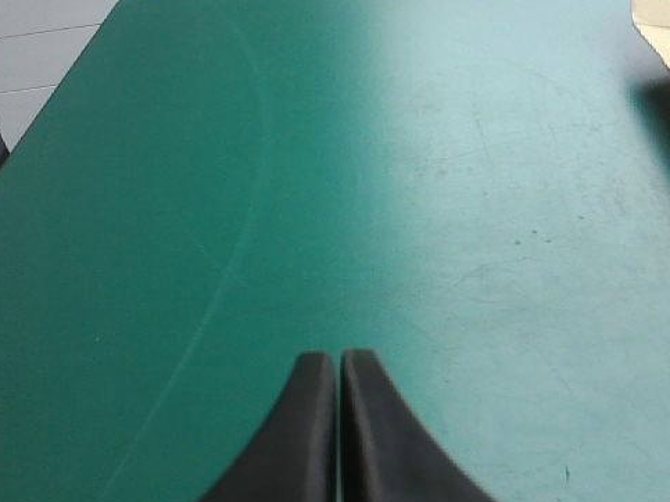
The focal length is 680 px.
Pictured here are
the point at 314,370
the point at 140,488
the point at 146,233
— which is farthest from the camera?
the point at 146,233

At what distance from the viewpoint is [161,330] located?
36.9cm

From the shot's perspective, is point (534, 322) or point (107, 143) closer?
point (534, 322)

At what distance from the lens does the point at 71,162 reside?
50.4 cm

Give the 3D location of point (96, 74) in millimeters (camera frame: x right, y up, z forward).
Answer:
(-214, 159, 612)

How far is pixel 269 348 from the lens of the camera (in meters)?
0.352

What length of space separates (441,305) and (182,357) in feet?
0.448

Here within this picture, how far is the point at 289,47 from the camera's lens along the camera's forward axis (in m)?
0.611

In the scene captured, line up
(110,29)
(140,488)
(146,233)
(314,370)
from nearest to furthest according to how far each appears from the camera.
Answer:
(314,370) < (140,488) < (146,233) < (110,29)

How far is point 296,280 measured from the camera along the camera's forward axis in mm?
387

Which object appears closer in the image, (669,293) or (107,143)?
(669,293)

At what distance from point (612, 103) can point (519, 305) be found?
8.42 inches

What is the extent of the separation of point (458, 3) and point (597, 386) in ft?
1.451

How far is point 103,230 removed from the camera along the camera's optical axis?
17.27 inches

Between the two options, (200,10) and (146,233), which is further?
(200,10)

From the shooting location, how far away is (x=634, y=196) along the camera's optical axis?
0.409 meters

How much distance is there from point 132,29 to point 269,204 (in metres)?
0.345

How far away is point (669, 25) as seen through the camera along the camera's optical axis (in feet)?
1.612

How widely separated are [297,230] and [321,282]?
48 mm

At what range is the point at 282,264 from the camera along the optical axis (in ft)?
1.304

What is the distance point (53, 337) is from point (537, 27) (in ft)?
1.506

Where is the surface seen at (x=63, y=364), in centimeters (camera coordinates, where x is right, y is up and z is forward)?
(-14.1, -5.8, 36.0)

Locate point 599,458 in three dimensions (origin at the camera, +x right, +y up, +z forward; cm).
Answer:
(10.9, -8.5, 29.0)
